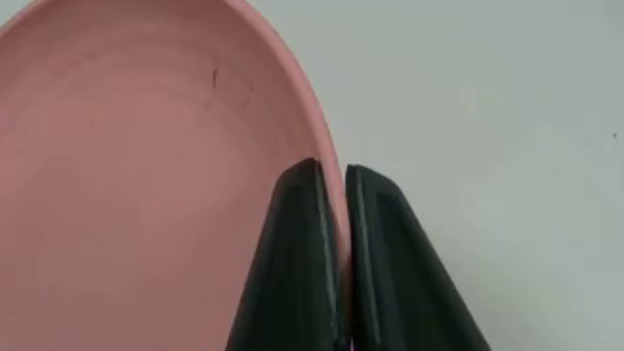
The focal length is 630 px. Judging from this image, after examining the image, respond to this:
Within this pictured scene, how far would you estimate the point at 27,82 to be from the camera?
182 mm

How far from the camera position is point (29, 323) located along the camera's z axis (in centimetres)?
17.3

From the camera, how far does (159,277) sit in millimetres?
155

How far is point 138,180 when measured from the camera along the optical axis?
0.164 m

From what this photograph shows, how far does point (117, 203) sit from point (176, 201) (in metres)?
0.021

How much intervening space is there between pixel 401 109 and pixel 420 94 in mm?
16

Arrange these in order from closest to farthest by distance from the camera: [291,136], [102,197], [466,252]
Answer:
1. [291,136]
2. [102,197]
3. [466,252]

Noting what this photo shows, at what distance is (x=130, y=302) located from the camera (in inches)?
6.23

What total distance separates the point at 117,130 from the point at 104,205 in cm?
2.1

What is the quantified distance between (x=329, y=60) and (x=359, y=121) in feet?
0.175

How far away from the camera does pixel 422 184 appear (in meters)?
0.368

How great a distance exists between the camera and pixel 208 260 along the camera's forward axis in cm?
14.8

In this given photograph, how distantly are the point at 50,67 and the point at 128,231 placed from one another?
0.055 meters

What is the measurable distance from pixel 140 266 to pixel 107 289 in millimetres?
13

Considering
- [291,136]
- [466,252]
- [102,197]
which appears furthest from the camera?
[466,252]

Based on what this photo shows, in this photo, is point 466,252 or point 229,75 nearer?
point 229,75

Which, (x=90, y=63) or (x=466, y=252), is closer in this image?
(x=90, y=63)

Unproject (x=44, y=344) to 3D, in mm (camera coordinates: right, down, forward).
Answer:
(-75, 47, 169)

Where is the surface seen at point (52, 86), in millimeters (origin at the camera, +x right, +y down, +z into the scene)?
(-76, -26, 180)

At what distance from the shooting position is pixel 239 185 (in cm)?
14.6

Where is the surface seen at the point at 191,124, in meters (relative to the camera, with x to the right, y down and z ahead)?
(-0.030, -0.013, 0.157)

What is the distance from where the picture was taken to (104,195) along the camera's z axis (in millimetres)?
169

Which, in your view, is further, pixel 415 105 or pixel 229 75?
pixel 415 105
